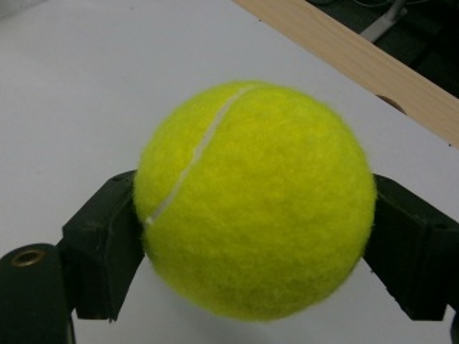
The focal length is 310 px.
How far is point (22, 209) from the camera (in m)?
0.19
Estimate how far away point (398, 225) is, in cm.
7.7
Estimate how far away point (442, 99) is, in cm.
31.5
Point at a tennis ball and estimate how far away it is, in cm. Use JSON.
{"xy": [254, 191], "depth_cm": 6.5}
